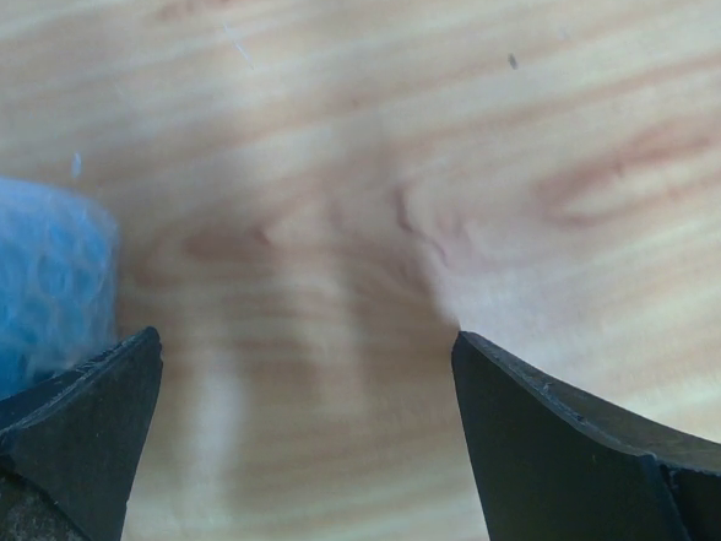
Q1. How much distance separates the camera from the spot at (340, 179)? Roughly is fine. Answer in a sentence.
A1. The spot at (340, 179) is at a depth of 152 millimeters.

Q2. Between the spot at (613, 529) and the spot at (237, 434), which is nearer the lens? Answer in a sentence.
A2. Of the spot at (237, 434) and the spot at (613, 529), nearest the camera position is the spot at (613, 529).

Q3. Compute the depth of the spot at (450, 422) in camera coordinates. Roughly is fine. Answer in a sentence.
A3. Relative to the camera, the spot at (450, 422) sits at a depth of 156 millimeters.

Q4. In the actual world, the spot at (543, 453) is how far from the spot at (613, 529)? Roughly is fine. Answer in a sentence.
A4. The spot at (543, 453) and the spot at (613, 529) are 21 millimeters apart.

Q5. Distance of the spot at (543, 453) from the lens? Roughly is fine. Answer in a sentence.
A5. The range from the camera to the spot at (543, 453) is 96 millimeters.

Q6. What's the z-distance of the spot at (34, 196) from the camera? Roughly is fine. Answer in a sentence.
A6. The spot at (34, 196) has a depth from the camera of 133 millimeters.

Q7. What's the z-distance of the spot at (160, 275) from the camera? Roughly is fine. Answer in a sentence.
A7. The spot at (160, 275) lies at roughly 150 millimeters from the camera.

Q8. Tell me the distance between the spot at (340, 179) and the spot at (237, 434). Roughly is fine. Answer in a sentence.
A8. The distance separating the spot at (340, 179) and the spot at (237, 434) is roughly 80 millimeters.

